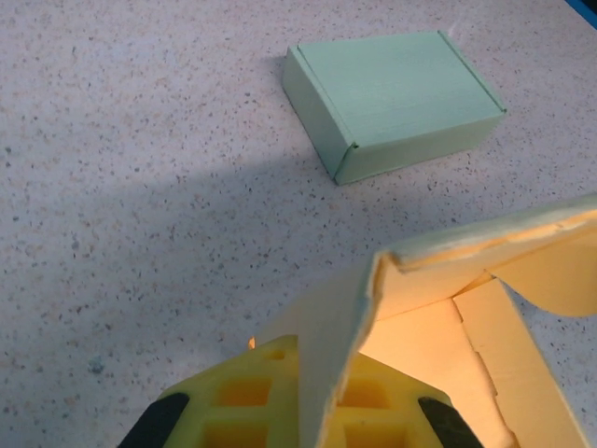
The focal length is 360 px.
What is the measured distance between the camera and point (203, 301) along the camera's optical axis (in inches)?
8.40

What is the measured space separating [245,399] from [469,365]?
0.194 m

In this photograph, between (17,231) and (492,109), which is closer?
(17,231)

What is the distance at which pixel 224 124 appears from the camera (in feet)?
0.912

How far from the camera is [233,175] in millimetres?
258

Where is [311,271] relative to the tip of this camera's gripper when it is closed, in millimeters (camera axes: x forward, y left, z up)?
(142, -7, 3)

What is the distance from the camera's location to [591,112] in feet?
1.270

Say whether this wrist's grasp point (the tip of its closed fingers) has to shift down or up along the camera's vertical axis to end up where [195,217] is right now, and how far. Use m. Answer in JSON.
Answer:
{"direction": "up", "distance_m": 0.038}

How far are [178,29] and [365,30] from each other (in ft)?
0.610

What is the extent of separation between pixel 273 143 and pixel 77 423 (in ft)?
0.687

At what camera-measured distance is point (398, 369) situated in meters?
0.212

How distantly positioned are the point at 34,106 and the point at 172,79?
0.098m

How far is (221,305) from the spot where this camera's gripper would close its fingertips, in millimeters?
130

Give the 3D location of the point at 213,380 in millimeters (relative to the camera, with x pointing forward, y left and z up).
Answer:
(68, 16, -29)

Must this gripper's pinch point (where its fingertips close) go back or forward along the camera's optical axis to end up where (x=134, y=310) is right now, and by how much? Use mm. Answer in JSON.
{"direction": "forward", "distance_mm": 110}

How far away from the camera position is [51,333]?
189 millimetres

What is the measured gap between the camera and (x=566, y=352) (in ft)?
0.804

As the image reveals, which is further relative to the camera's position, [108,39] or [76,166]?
[108,39]

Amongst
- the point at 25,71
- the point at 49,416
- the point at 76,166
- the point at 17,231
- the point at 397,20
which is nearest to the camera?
the point at 49,416

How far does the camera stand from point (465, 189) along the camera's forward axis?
0.297 meters

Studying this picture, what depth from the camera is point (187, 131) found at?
0.879ft

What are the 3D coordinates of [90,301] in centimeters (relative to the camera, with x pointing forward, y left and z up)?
(20.1, 11.6, -4.3)

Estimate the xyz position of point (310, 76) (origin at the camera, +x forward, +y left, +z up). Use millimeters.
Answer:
(263, -8, 107)

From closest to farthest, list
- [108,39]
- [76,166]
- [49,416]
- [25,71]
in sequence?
[49,416] → [76,166] → [25,71] → [108,39]

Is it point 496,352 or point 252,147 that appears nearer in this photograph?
point 496,352

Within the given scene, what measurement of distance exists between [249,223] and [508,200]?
217mm

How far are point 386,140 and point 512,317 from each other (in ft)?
0.436
